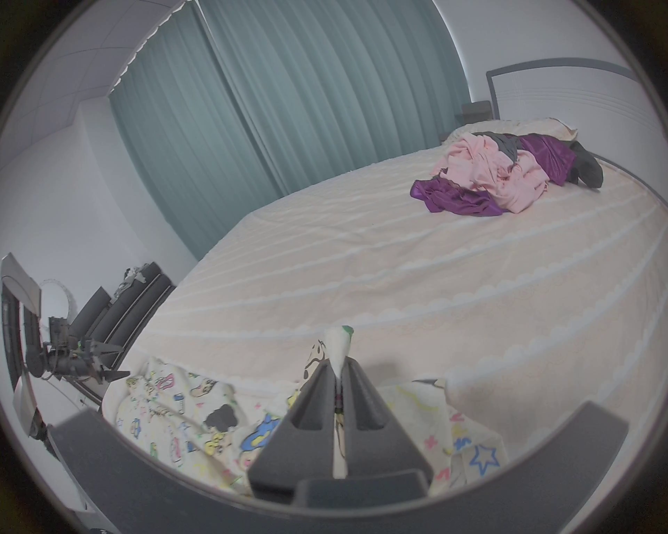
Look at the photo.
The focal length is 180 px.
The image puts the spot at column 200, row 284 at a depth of 20.8 inches.
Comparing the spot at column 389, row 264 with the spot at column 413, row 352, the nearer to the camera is the spot at column 413, row 352.
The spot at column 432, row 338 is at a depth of 6.2 inches.
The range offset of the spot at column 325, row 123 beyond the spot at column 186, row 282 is 19.7 inches.
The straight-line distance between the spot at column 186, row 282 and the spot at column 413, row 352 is 34.3 inches.
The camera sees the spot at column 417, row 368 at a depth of 5.5 inches.
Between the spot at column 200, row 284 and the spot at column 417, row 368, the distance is 26.1 inches.
